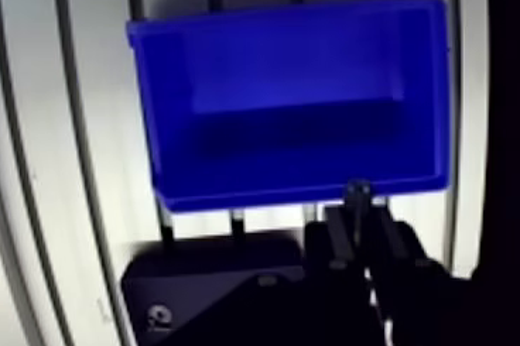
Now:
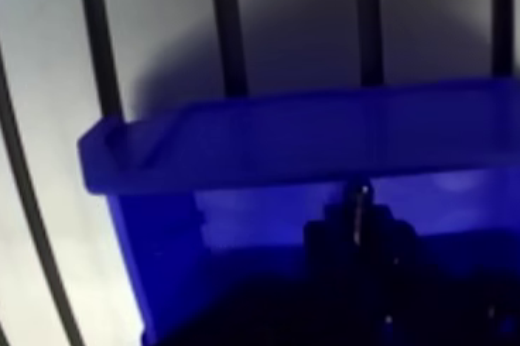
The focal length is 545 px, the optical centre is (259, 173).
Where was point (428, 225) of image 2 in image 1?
[334, 94]
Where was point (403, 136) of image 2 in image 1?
[306, 6]
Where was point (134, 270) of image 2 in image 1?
[147, 106]
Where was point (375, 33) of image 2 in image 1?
out of view
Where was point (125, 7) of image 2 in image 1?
out of view
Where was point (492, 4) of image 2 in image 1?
out of view
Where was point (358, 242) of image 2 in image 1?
on the gripper
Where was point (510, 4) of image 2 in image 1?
out of view
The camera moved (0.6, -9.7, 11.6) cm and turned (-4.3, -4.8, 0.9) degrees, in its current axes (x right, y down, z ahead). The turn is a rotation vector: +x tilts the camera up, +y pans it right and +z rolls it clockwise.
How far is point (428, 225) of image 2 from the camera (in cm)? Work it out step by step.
Match in image 1: (334, 94)
Lens distortion: too large to triangulate
Depth by eye: about 21.1 cm
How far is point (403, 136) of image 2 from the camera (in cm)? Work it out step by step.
Match in image 1: (306, 6)
Lens distortion: too large to triangulate
Depth by eye: about 14.4 cm
